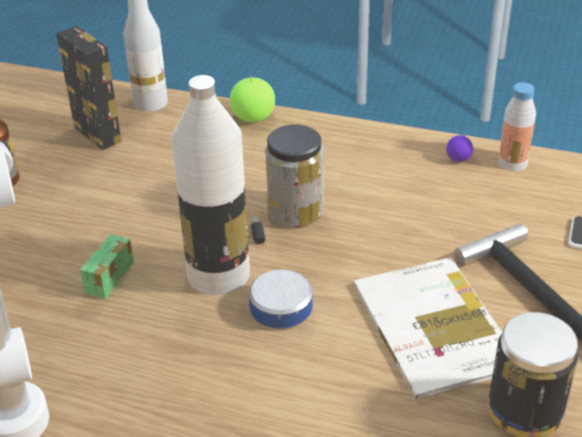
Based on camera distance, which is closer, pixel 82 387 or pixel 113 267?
pixel 82 387

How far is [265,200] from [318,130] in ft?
0.68

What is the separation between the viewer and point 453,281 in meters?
1.34

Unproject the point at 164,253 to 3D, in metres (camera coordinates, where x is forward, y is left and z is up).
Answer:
(1.411, 0.183, -0.050)

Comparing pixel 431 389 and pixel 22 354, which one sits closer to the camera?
pixel 22 354

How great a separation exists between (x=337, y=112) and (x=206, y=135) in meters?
1.82

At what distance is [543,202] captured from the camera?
58.46 inches

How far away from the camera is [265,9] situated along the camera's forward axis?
351.2 centimetres

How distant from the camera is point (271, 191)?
4.668ft

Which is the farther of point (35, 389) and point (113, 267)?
point (113, 267)

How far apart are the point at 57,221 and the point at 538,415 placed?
0.76m

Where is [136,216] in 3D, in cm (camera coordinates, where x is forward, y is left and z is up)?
(147.8, 23.3, 0.3)

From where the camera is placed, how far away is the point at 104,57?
152.4cm

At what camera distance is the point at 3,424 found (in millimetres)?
1131

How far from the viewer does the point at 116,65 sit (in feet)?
10.59

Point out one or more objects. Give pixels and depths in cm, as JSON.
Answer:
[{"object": "jar", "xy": [295, 176], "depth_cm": 138.3}, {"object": "hammer", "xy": [519, 271], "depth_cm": 133.4}]

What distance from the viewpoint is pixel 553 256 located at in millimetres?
1390

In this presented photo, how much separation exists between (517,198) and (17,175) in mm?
781
